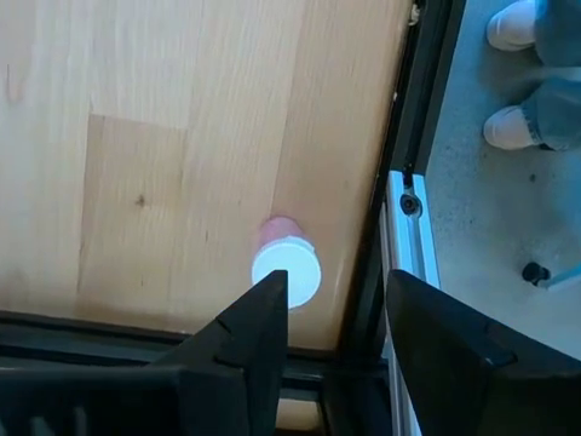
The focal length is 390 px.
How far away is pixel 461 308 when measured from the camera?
77 millimetres

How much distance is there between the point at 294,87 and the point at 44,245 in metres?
0.152

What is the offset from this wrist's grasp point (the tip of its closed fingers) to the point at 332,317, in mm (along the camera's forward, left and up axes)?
(115, -12, -37)

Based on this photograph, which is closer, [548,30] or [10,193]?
[10,193]

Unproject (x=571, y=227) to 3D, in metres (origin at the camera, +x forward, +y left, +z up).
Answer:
(1.110, -0.818, -0.026)

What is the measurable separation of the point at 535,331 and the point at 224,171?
1.295 m

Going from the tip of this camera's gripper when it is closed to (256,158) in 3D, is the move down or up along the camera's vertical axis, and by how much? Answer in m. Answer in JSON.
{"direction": "up", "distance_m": 0.051}

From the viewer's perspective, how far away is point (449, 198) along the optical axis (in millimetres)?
1066

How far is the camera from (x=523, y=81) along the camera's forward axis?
1.021 metres

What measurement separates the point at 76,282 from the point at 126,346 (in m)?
0.044

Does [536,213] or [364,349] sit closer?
[364,349]

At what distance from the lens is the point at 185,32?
0.615ft

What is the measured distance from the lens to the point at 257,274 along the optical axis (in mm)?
151

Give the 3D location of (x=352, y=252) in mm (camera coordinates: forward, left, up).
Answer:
(217, -35, -19)

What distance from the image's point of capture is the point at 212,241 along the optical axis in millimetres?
209

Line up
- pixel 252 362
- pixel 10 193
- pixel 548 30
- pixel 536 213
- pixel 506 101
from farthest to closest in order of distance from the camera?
pixel 536 213
pixel 506 101
pixel 548 30
pixel 10 193
pixel 252 362

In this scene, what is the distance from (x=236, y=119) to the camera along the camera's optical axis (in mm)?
197

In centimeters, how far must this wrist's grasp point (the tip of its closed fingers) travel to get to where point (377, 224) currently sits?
11.1

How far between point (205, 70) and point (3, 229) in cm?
13.1

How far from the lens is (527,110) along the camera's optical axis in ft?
3.193

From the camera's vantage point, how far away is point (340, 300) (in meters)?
0.222

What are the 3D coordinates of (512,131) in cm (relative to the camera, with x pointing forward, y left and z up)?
(99.0, -57.1, 22.3)

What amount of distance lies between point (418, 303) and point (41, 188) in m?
0.194

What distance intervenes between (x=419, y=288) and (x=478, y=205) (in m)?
1.107

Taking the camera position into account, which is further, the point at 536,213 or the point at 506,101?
the point at 536,213

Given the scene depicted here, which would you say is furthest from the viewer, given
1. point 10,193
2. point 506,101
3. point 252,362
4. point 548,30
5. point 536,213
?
point 536,213

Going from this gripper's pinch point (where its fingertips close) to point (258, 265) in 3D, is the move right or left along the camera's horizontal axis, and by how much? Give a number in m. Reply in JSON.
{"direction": "left", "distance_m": 0.025}
